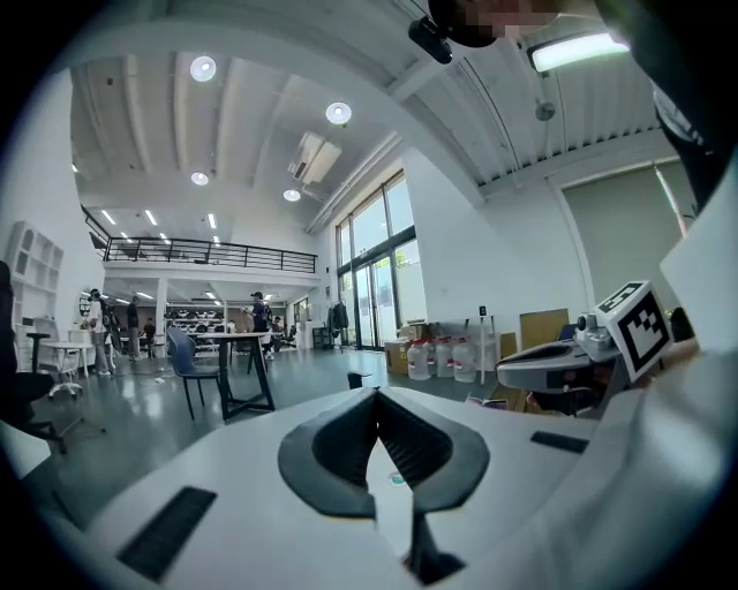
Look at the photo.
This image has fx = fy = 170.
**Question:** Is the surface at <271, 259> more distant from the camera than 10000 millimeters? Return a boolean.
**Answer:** false

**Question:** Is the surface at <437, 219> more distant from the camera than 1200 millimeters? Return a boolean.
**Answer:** true

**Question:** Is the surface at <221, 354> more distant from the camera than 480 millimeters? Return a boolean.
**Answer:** true

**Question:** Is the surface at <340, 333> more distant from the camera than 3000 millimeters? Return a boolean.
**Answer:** true

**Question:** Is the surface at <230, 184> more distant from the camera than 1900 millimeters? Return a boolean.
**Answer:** true

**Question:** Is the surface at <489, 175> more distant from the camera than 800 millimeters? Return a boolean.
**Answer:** true

